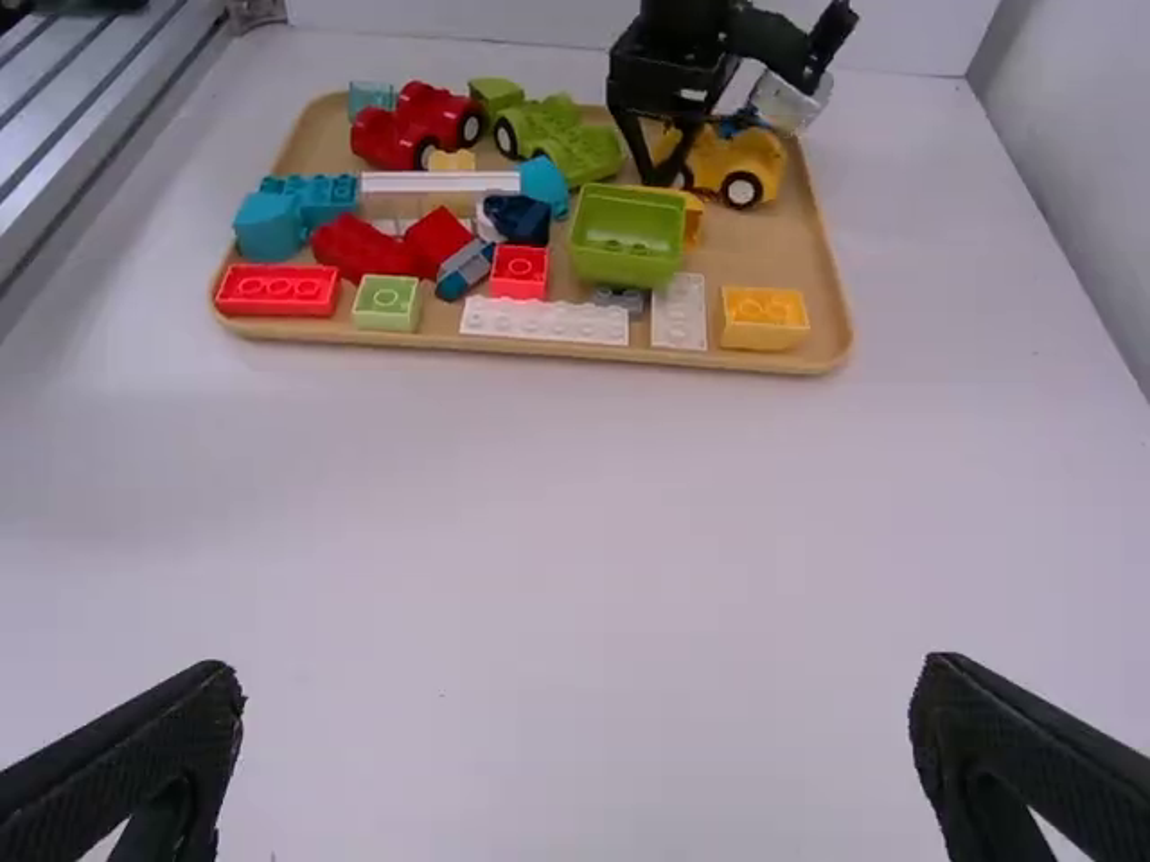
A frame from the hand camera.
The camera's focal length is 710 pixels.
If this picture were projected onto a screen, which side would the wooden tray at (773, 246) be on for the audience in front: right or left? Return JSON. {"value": "right"}
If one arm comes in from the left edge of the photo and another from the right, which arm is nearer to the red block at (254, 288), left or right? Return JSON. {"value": "left"}
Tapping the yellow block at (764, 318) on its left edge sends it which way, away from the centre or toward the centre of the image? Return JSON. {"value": "away from the centre"}
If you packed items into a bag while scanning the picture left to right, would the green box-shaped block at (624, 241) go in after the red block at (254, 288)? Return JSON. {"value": "yes"}
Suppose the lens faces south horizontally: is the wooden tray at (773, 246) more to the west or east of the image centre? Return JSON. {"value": "west"}
